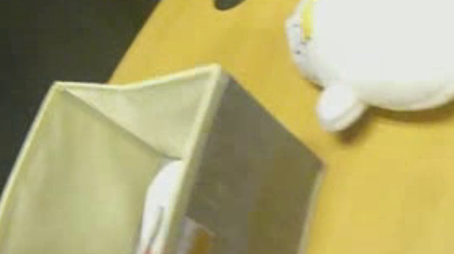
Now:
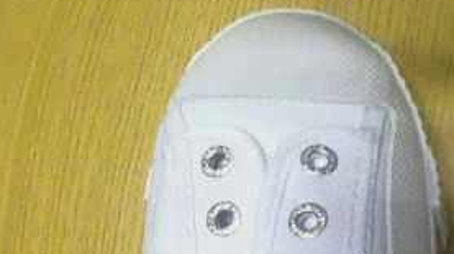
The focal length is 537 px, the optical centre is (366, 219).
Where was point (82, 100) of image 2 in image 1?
out of view
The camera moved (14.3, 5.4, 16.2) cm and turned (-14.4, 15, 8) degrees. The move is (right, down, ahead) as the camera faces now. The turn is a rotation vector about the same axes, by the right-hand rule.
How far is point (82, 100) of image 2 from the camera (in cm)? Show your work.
In image 1: out of view, so can't triangulate
Depth by eye ≈ 23.0 cm
